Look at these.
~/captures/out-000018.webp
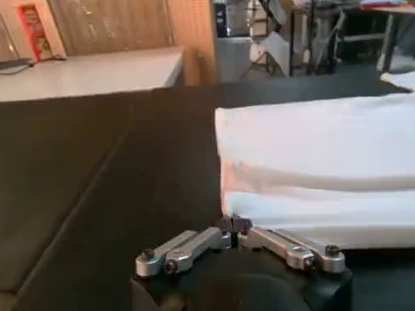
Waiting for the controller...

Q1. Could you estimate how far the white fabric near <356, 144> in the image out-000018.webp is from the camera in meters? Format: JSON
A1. {"result_m": 0.37}

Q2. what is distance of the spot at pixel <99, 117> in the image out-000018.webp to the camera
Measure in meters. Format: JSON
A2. {"result_m": 0.57}

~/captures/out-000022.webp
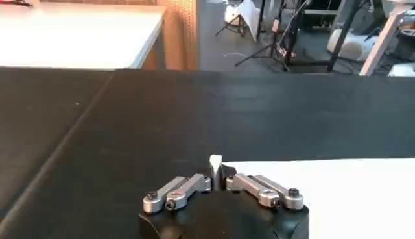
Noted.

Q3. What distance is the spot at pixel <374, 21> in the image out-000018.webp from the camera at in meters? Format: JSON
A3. {"result_m": 3.53}

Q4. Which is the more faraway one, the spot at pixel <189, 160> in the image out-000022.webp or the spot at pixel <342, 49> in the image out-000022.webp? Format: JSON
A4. {"result": "spot at pixel <342, 49> in the image out-000022.webp"}

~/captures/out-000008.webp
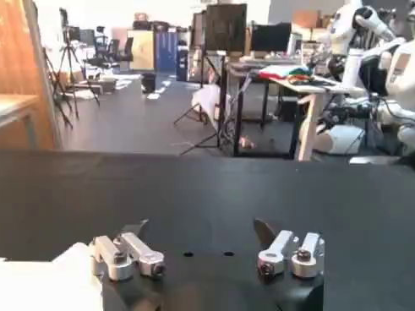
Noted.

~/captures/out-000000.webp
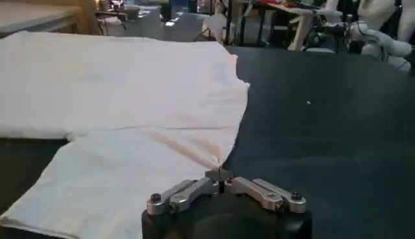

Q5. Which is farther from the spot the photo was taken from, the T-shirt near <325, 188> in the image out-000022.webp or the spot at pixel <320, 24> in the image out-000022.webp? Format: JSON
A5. {"result": "spot at pixel <320, 24> in the image out-000022.webp"}

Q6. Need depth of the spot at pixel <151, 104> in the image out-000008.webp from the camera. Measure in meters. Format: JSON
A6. {"result_m": 4.66}

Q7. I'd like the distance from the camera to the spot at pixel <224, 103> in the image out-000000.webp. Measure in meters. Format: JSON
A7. {"result_m": 0.36}

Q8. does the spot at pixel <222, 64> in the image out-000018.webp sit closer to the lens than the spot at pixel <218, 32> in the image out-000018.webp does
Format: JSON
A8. {"result": true}

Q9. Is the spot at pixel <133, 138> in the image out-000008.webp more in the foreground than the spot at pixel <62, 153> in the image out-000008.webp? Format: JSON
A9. {"result": false}

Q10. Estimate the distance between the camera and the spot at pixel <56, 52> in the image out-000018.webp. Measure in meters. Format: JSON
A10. {"result_m": 1.37}

